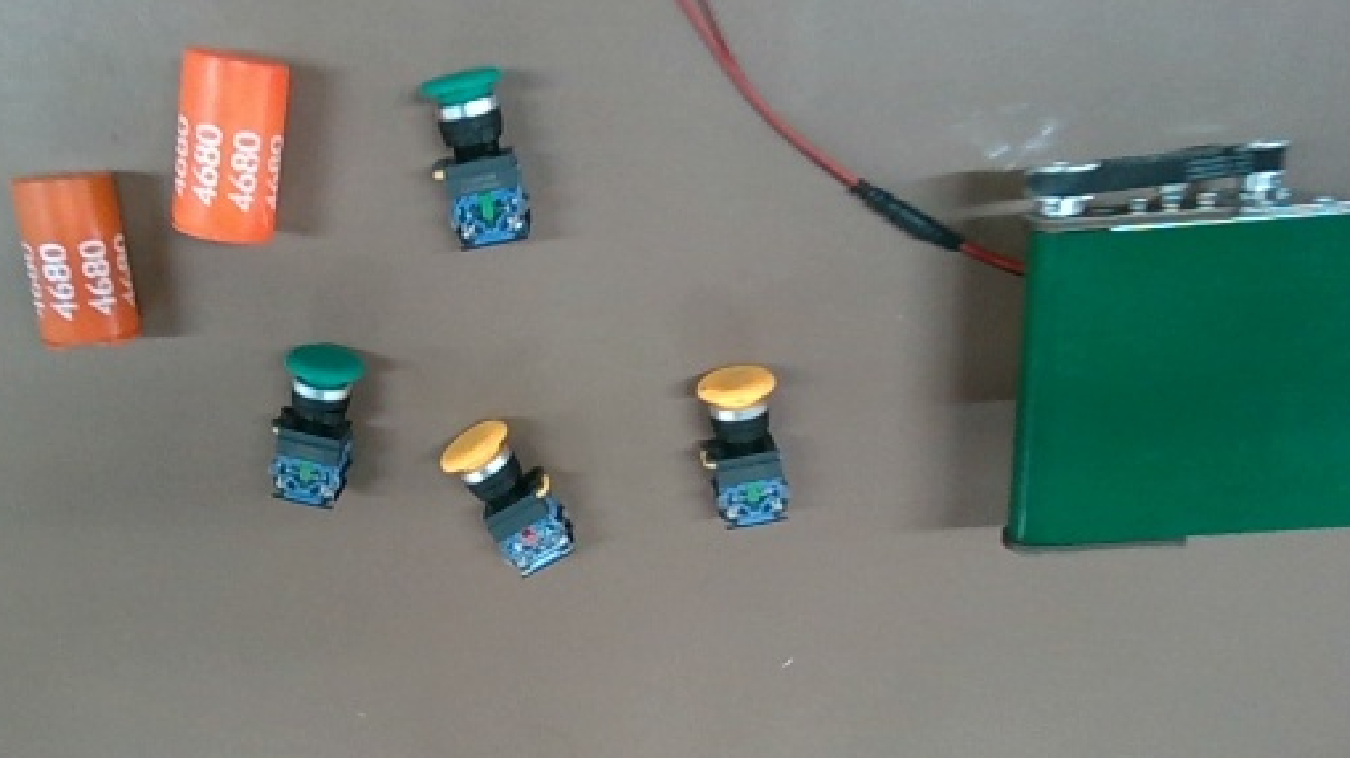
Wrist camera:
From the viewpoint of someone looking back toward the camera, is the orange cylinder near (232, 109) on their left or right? right
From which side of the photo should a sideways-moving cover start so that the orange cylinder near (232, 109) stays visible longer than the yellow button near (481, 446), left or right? right
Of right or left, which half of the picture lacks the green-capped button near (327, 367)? right
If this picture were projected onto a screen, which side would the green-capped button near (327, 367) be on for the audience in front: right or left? left
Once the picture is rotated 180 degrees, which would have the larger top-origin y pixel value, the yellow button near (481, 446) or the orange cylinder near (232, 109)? the orange cylinder
